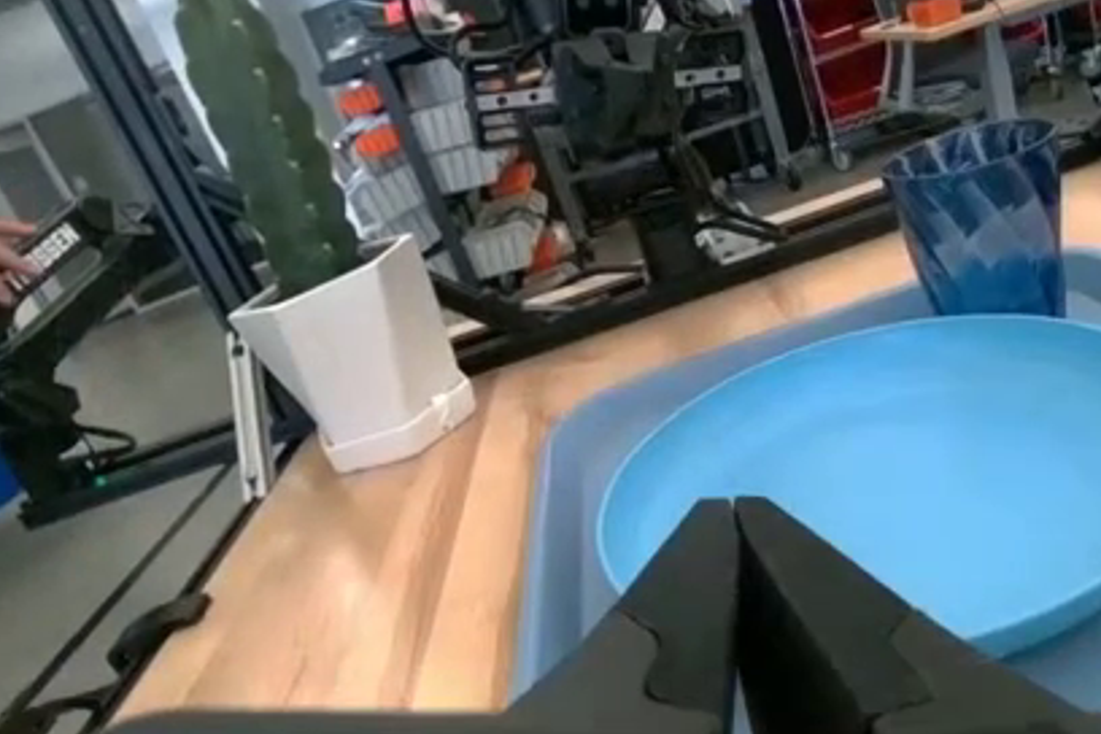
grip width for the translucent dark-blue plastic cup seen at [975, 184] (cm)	7.5
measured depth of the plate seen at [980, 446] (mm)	392
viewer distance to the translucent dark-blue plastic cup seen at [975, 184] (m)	0.421
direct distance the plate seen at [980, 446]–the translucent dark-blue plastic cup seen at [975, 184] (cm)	12.8
